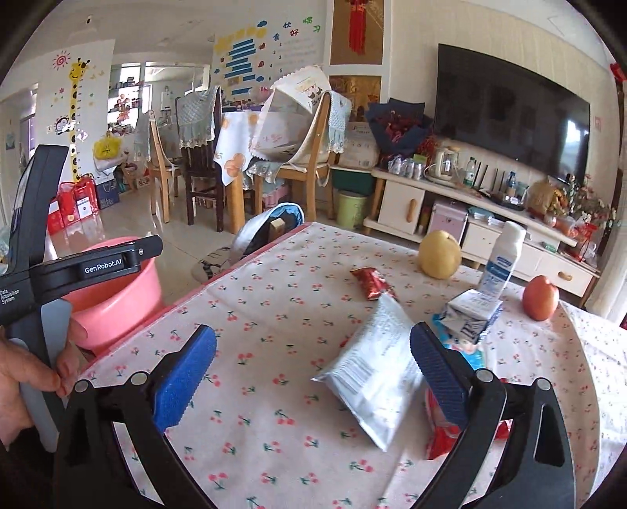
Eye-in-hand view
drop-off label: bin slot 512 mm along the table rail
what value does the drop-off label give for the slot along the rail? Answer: 512 mm
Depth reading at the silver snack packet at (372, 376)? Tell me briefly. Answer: The depth is 18 cm.
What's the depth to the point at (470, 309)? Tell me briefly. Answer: 22 cm or so.
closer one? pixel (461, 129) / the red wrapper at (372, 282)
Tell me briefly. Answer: The red wrapper at (372, 282), by the look of it.
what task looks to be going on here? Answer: Someone seems to be using hand-held grippers to pick up or tidy items on the table.
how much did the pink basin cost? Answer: Can't tell from a photo.
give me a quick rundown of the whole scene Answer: A gripper with blue pads is over a table with a cherry-print cloth, holding fruit, a white bottle and some packets. Another black and grey gripper device is held by a hand at the left. Behind the table is a home interior with chairs, a wall-mounted TV and a low cabinet full of items.
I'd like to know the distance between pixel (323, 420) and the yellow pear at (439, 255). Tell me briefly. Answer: Around 30 cm.
